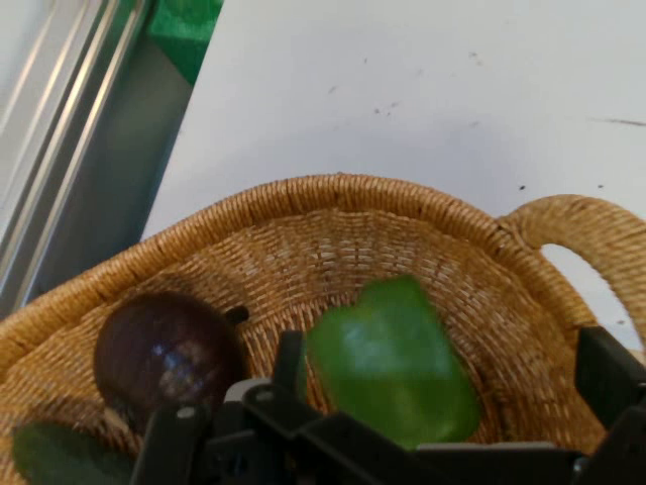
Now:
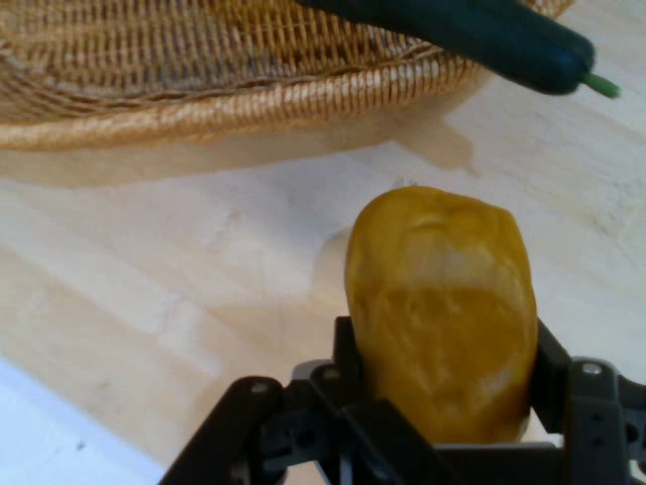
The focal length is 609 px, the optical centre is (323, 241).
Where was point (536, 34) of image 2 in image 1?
out of view
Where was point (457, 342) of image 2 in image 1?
out of view
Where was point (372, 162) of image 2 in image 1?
out of view
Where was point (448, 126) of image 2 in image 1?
out of view
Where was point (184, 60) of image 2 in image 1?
out of view
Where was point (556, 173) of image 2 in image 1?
out of view
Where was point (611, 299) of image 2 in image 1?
out of view
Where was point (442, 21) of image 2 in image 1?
out of view
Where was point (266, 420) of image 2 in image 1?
on the gripper
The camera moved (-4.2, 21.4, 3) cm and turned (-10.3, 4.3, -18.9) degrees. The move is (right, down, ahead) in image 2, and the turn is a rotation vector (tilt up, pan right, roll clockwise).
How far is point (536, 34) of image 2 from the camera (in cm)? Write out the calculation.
Match in image 1: out of view, so can't triangulate
Estimated depth ≈ 17.8 cm
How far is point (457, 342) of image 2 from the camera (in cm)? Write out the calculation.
Match in image 1: out of view, so can't triangulate
Estimated depth ≈ 14.9 cm
